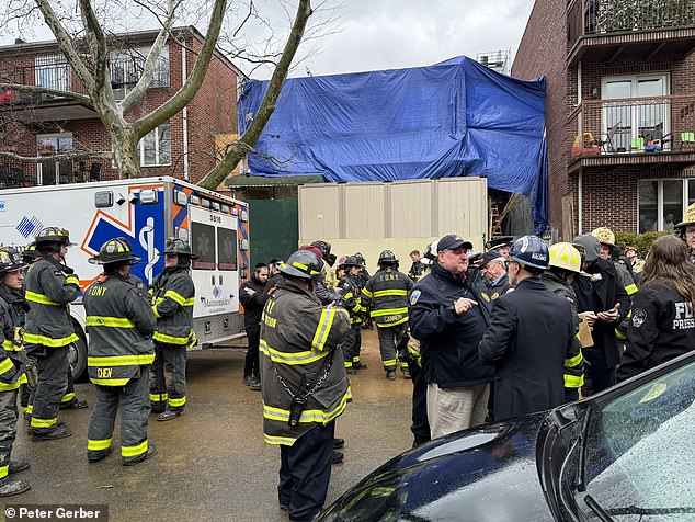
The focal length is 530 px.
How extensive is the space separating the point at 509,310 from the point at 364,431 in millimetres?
2895

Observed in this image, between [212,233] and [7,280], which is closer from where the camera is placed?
[7,280]

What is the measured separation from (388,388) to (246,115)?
13.6 meters

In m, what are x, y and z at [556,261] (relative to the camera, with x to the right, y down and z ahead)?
(1.56, 0.00, 3.92)

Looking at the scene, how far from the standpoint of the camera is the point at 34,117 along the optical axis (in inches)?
714

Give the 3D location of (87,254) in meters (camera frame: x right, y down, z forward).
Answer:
(-3.54, -0.08, 7.14)

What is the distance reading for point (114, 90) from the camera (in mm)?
18062

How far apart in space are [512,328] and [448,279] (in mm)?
808

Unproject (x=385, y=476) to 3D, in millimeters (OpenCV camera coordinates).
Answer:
(155, 882, 2152)

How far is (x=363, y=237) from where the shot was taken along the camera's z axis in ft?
49.9

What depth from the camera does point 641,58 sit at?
13.9 meters

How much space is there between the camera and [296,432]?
11.4 ft

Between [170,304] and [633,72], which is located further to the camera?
[633,72]

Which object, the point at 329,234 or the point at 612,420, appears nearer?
the point at 612,420

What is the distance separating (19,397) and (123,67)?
14.5m

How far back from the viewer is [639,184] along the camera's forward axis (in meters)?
13.7

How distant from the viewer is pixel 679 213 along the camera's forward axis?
13672mm

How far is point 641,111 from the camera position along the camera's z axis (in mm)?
13383

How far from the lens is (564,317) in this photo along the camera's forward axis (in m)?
3.13

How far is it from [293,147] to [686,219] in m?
13.8

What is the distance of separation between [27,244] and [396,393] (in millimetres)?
5555

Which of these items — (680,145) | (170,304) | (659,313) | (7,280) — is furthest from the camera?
(680,145)

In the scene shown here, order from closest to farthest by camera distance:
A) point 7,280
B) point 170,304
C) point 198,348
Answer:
point 7,280, point 170,304, point 198,348
